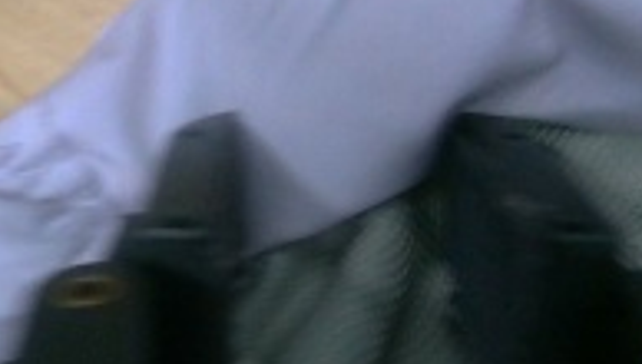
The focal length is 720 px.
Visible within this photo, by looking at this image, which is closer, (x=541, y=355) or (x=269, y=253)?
(x=541, y=355)

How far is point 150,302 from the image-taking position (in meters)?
0.072

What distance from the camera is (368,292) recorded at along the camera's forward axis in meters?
0.097

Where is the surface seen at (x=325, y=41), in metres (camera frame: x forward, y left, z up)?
(0.098, -0.001, 0.019)

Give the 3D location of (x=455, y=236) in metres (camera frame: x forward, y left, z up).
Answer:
(0.095, -0.017, -0.007)

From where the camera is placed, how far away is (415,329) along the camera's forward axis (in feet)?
0.315

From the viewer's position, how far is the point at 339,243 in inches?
3.91

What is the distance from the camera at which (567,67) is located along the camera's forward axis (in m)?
0.097

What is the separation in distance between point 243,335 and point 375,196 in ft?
0.085

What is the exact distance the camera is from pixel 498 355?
0.273 ft

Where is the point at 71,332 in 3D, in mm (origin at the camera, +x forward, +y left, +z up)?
(64, 23, -14)

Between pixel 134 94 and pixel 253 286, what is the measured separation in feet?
0.118

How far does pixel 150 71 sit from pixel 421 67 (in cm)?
4.3

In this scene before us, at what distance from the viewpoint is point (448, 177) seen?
0.317 feet

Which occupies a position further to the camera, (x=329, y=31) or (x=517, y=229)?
(x=329, y=31)

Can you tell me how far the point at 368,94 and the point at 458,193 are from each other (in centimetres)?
1.8

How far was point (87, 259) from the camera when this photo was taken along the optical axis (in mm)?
101

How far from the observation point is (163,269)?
7.2cm

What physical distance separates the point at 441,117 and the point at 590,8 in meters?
0.023

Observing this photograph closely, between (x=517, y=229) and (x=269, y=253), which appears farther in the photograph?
(x=269, y=253)

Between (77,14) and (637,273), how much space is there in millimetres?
109
